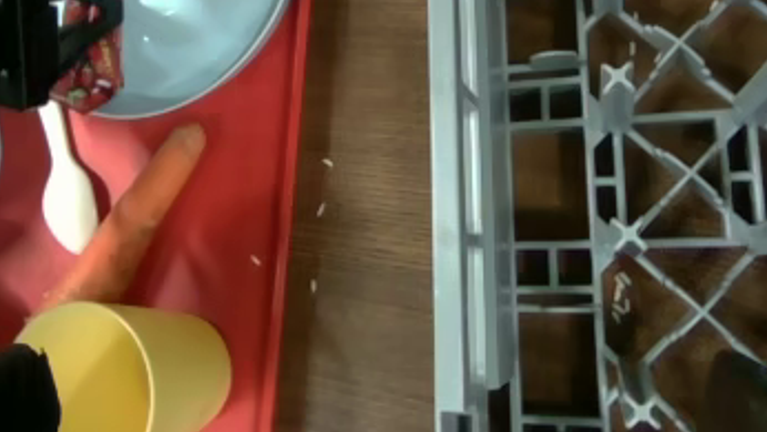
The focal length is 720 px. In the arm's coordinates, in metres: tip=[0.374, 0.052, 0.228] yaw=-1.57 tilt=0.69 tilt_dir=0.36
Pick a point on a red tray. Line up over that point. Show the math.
Red tray: pixel (202, 278)
Where the gripper would land: (520, 307)
Gap right in the picture ≈ -0.161 m
Gap up in the picture ≈ 0.011 m
Picture right, in the arm's axes = (cos(yaw), sin(yaw)) = (cos(-1.57), sin(-1.57)) = (0.001, -1.000)
Picture up, in the arm's axes = (-sin(yaw), cos(yaw)) = (1.000, 0.001)
Move = gap right × picture right + gap up × picture up = -0.161 × (0.001, -1.000) + 0.011 × (1.000, 0.001) = (0.011, 0.161) m
Goal = tip + move = (0.374, 0.052) + (0.011, 0.161) = (0.385, 0.213) m
Length of the move = √(0.011² + 0.161²) = 0.161 m
Lined up before moving (within 0.02 m)? 0.161 ≥ 0.02, so no
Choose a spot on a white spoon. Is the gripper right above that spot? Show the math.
White spoon: pixel (69, 200)
Where the gripper would land: (520, 307)
Gap right in the picture ≈ -0.240 m
Gap up in the picture ≈ 0.051 m
Picture right, in the arm's axes = (cos(yaw), sin(yaw)) = (cos(-1.57), sin(-1.57)) = (0.001, -1.000)
Picture up, in the arm's axes = (-sin(yaw), cos(yaw)) = (1.000, 0.001)
Move = gap right × picture right + gap up × picture up = -0.240 × (0.001, -1.000) + 0.051 × (1.000, 0.001) = (0.051, 0.240) m
Goal = tip + move = (0.374, 0.052) + (0.051, 0.240) = (0.425, 0.292) m
Length of the move = √(0.051² + 0.240²) = 0.245 m
Lined up (within 0.02 m)? 0.245 ≥ 0.02, so no
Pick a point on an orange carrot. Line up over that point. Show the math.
Orange carrot: pixel (98, 278)
Where the gripper would land: (520, 307)
Gap right in the picture ≈ -0.206 m
Gap up in the picture ≈ 0.010 m
Picture right, in the arm's axes = (cos(yaw), sin(yaw)) = (cos(-1.57), sin(-1.57)) = (0.001, -1.000)
Picture up, in the arm's axes = (-sin(yaw), cos(yaw)) = (1.000, 0.001)
Move = gap right × picture right + gap up × picture up = -0.206 × (0.001, -1.000) + 0.010 × (1.000, 0.001) = (0.010, 0.206) m
Goal = tip + move = (0.374, 0.052) + (0.010, 0.206) = (0.384, 0.258) m
Length of the move = √(0.010² + 0.206²) = 0.206 m
Lined up before moving (within 0.02 m)? 0.206 ≥ 0.02, so no
